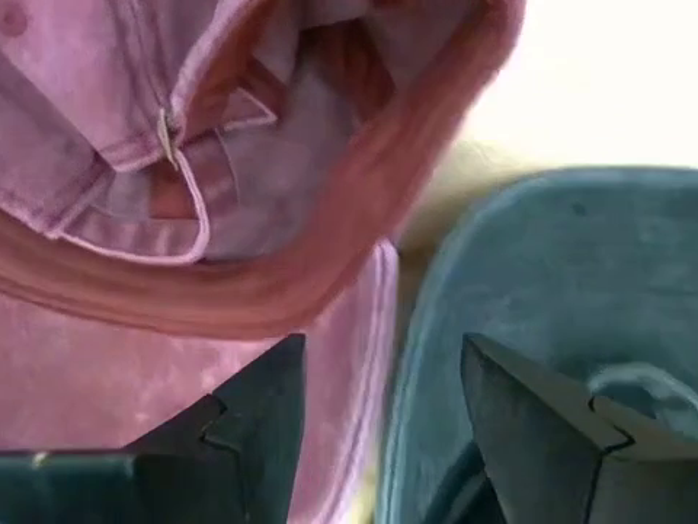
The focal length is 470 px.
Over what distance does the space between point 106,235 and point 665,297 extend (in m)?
0.19

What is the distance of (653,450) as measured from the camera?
58 millimetres

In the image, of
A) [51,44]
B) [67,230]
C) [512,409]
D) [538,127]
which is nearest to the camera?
[512,409]

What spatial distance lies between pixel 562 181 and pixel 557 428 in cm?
10.7

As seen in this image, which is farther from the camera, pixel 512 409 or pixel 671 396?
pixel 671 396

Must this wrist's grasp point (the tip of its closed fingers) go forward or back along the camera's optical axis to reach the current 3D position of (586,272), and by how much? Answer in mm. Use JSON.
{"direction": "forward", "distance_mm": 56}

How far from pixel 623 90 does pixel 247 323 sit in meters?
0.14

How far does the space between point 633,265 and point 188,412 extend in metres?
0.16

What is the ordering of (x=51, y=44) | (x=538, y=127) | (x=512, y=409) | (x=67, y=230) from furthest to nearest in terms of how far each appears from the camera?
(x=538, y=127) → (x=67, y=230) → (x=51, y=44) → (x=512, y=409)

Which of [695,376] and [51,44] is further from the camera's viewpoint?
[695,376]

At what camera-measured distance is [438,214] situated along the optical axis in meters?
0.18

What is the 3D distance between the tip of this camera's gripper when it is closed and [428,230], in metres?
0.08

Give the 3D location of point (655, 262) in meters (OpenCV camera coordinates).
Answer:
(0.105, 0.000, 0.162)

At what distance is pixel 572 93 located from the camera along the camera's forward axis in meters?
0.16

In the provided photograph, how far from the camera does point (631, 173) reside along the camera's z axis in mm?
149

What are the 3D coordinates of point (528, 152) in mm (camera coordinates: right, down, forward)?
(63, -38, 166)

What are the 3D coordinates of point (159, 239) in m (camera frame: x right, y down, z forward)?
(-0.058, -0.007, 0.142)

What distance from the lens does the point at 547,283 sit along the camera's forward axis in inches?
6.58

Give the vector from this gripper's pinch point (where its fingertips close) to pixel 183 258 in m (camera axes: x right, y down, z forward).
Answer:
(-0.057, -0.021, 0.029)

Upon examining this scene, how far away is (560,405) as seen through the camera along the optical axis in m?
0.07

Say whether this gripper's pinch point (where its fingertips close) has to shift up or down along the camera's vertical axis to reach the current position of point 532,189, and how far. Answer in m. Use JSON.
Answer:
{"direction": "up", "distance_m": 0.044}

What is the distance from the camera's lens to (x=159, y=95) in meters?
0.12

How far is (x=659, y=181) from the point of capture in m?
0.15

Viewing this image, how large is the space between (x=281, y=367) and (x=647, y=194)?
132 millimetres

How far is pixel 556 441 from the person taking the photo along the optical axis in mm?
68

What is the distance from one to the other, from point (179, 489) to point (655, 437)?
5.9 centimetres
